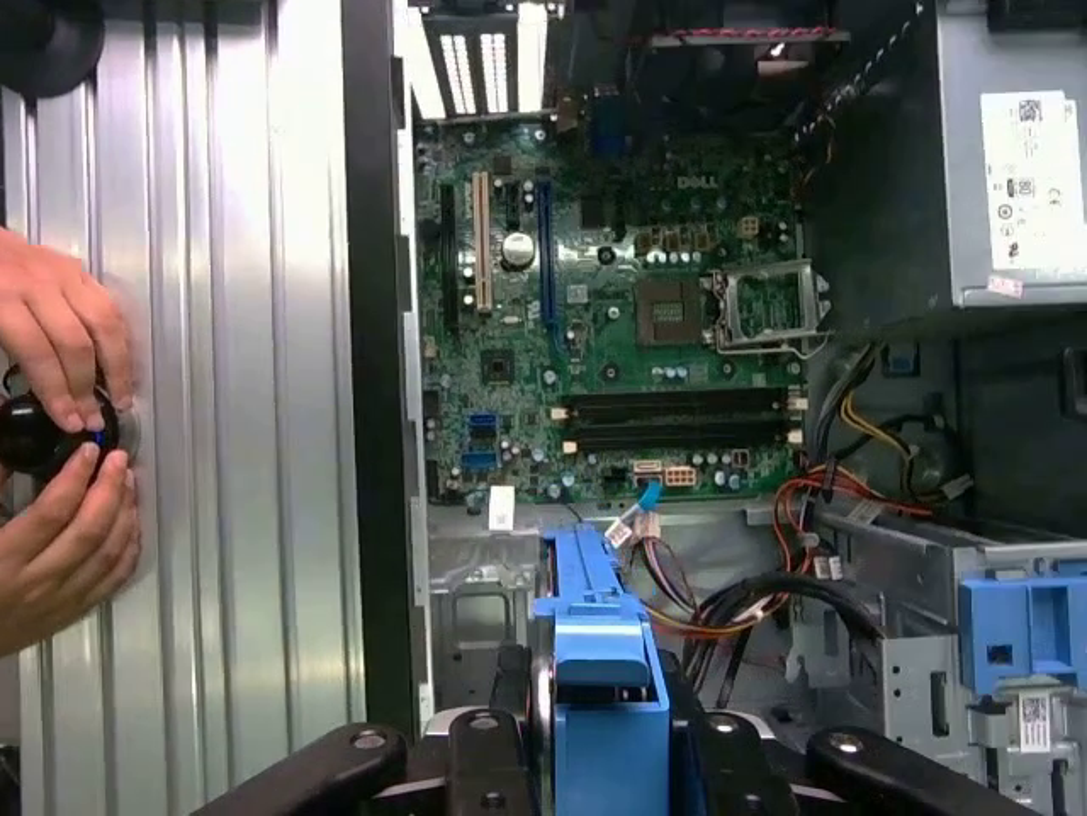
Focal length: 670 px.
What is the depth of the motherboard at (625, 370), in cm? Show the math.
Physical size ≈ 21.6 cm
Edge pixels: (619, 159), (629, 497)
Size in the image = sqrt((629 - 619)^2 + (497 - 159)^2) = 338 px
Distance = focal length * physical size / size in the image = 670 * 21.6 / 338 = 42.8 cm
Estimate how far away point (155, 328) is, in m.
0.439
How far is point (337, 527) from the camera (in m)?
0.440
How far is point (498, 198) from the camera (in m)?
0.425
